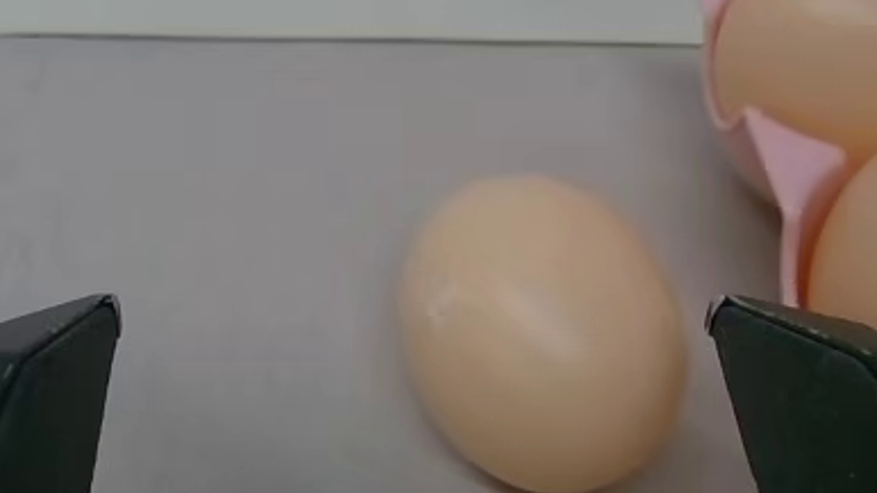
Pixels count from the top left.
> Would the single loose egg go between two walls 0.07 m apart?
yes
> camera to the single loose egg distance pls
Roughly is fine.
0.12 m
